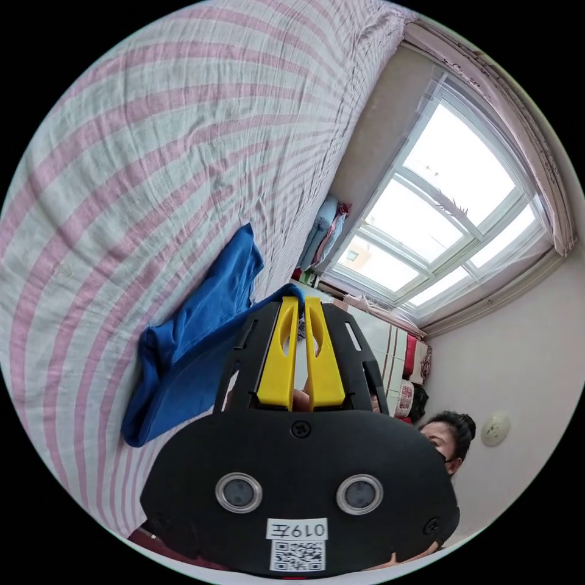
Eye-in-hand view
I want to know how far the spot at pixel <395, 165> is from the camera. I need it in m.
1.113 meters.
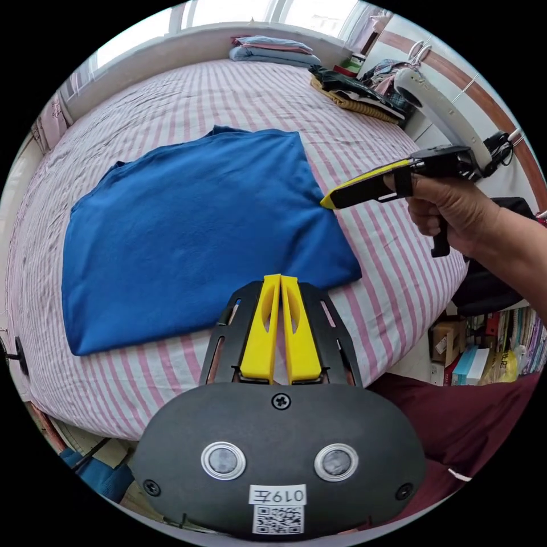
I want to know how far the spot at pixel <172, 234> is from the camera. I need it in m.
0.205 meters.
